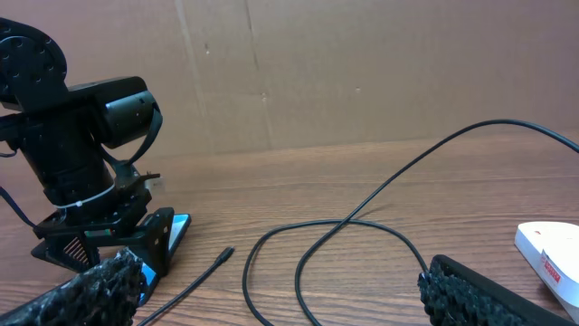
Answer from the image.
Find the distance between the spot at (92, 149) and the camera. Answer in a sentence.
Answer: In camera coordinates, the spot at (92, 149) has a depth of 29.7 centimeters.
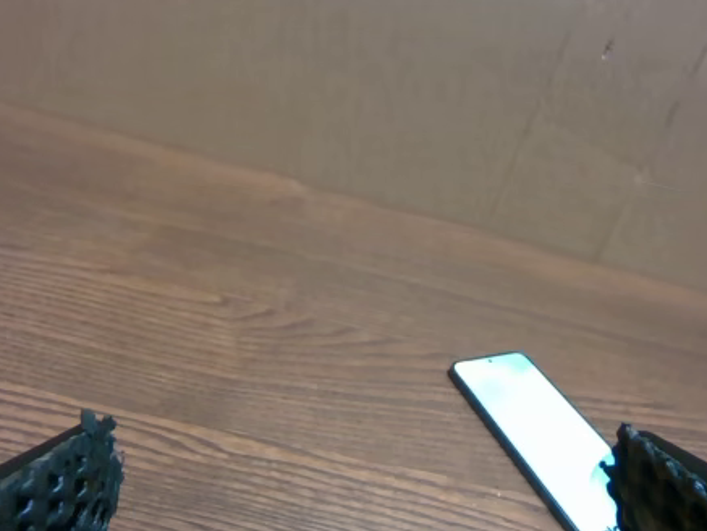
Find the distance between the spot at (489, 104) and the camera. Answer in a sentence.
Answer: In camera coordinates, the spot at (489, 104) has a depth of 56.2 centimeters.
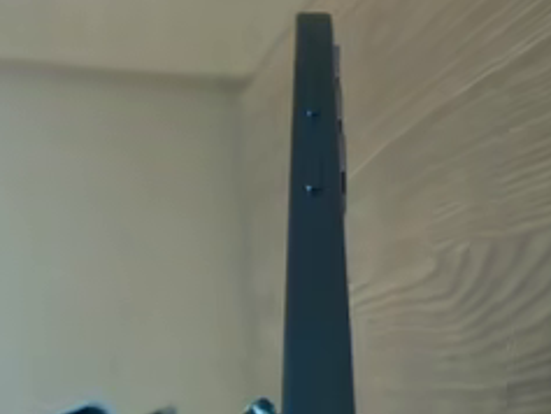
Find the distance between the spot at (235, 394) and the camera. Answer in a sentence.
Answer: In camera coordinates, the spot at (235, 394) has a depth of 89.0 centimeters.
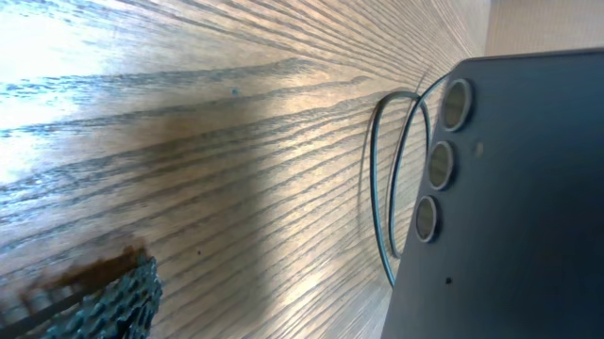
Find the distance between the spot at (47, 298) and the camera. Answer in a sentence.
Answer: In camera coordinates, the spot at (47, 298) has a depth of 7.6 centimeters.
